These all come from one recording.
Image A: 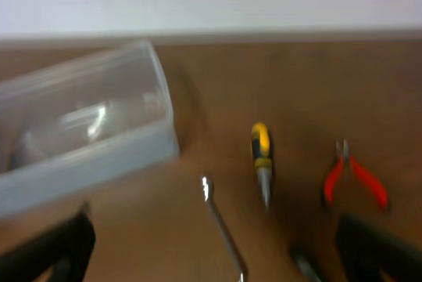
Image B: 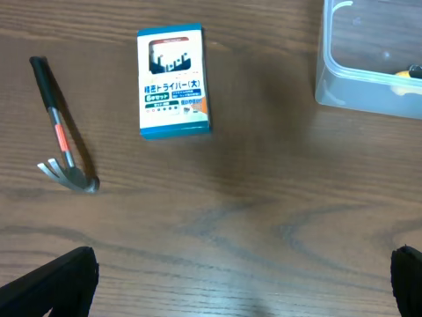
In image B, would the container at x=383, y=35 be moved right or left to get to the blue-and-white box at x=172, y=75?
left
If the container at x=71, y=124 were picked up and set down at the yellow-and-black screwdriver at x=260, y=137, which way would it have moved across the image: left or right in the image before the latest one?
right
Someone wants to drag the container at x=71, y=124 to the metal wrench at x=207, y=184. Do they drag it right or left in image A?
right
